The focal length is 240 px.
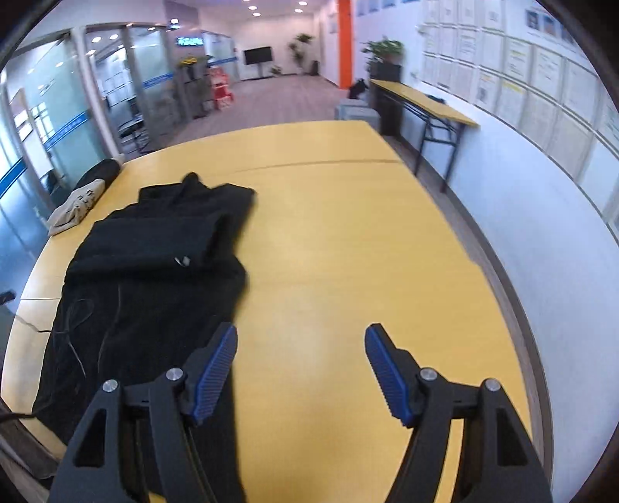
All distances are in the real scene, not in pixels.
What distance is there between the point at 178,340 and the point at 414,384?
0.340 m

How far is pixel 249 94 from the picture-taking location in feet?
14.300

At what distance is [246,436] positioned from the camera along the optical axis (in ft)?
0.773

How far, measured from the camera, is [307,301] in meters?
0.351

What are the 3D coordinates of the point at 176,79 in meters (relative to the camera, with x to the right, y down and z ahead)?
(-2.229, -3.339, 2.833)

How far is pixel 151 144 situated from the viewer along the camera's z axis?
9.481ft

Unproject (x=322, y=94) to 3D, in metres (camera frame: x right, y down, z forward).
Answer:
(0.413, -3.383, 3.808)

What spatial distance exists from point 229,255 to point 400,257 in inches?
11.62

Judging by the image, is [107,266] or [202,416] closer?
[202,416]

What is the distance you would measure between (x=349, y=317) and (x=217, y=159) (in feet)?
2.072

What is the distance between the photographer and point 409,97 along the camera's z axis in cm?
136.5

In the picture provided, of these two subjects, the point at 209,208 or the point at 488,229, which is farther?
the point at 488,229

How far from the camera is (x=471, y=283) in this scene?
1.120ft

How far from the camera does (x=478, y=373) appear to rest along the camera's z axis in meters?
0.251

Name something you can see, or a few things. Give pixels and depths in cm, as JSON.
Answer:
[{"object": "black garment", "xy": [155, 271], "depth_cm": 39.4}, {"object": "yellow table", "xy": [348, 232], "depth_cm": 43.2}]

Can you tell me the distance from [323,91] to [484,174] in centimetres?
420.2

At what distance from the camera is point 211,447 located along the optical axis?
22.0cm

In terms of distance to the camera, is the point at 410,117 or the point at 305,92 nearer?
the point at 410,117
